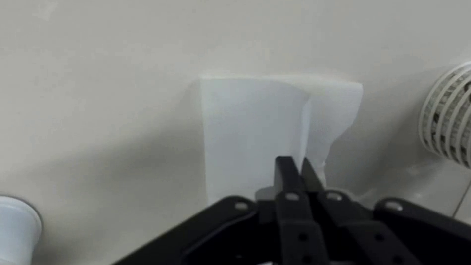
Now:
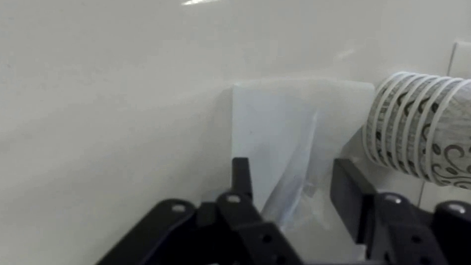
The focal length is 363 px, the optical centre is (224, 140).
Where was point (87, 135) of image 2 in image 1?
[176, 45]
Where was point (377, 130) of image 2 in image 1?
[436, 112]
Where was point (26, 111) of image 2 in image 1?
[134, 10]
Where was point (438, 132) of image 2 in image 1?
out of view
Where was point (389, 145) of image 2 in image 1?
[445, 129]
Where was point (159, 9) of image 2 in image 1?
out of view
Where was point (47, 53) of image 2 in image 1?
out of view
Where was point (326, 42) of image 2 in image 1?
[406, 13]
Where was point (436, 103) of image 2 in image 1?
out of view
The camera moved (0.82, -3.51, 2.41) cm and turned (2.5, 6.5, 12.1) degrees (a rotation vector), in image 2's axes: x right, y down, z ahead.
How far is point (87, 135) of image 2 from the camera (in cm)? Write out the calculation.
Same point in image 1: (176, 45)
Lens distortion: small
With the camera's turn undone = (176, 45) rotated by (-2.5, -6.5, -12.1) degrees = (117, 76)
Shift in y = 76 - 135 = -59 px
Pixels from centre = 76 - 140 = -64 px
Depth = (focal length * move down - pixels from centre * move ahead) / shift = (363 * (-3.51) - (-64) * 2.41) / (-59) = (-1274.13 - (-154.24)) / (-59) = -1119.89 / (-59) = 19.0 cm
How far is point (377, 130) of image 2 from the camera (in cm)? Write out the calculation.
Same point in image 1: (436, 112)
Lens distortion: small
With the camera's turn undone = (436, 112) rotated by (-2.5, -6.5, -12.1) degrees = (375, 92)
Shift in y = 92 - 130 = -38 px
Pixels from centre = 92 - 140 = -48 px
Depth = (focal length * move down - pixels from centre * move ahead) / shift = (363 * (-3.51) - (-48) * 2.41) / (-38) = (-1274.13 - (-115.68)) / (-38) = -1158.45 / (-38) = 30.5 cm
